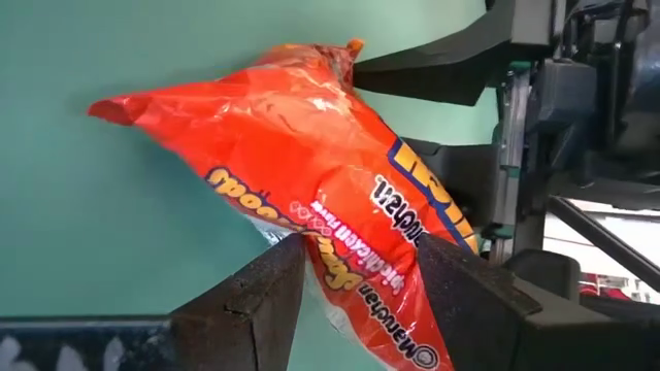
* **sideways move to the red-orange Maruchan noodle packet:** Left: 27 mm
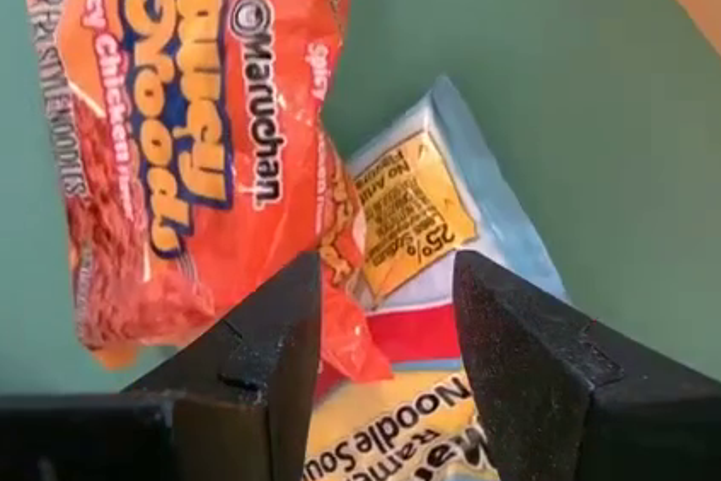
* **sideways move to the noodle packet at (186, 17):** Left: 52 mm
